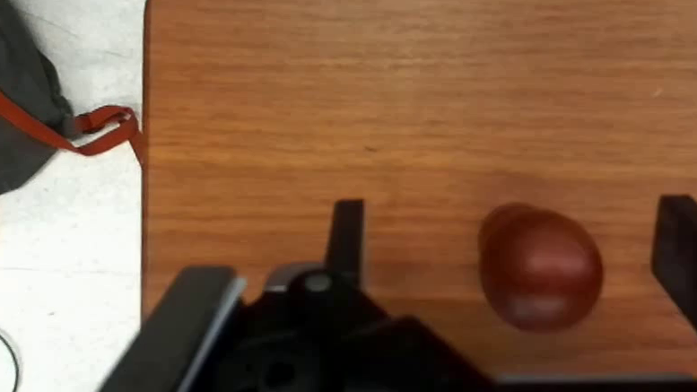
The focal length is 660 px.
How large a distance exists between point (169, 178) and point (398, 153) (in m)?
0.076

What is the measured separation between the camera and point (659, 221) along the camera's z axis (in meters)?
0.161

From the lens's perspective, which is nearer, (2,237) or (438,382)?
(438,382)

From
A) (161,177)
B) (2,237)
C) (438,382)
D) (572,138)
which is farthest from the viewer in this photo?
(2,237)

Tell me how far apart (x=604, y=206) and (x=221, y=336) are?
5.31 inches

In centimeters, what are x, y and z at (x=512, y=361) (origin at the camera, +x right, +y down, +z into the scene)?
(5.2, 5.3, 20.9)

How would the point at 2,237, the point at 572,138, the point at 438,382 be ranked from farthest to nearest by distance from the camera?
the point at 2,237 > the point at 572,138 > the point at 438,382

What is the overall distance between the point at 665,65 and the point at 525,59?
42mm

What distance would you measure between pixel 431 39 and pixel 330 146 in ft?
0.153

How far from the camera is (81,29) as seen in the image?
1.006 meters

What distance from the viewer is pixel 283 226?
0.712 ft

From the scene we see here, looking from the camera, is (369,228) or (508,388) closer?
(508,388)

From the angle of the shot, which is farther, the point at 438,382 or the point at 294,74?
the point at 294,74

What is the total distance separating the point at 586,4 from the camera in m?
0.192

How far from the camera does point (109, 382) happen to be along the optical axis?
0.318 feet

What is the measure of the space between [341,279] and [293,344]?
15 millimetres

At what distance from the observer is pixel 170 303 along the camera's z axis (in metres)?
0.113

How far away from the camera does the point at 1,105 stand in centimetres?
96.1

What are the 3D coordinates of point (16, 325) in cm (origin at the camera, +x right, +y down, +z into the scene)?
(-52.1, 20.2, 110.5)

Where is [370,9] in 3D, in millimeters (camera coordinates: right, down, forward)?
(7, -59, 204)

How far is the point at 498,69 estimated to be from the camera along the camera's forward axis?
0.652 feet

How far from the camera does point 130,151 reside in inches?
40.73
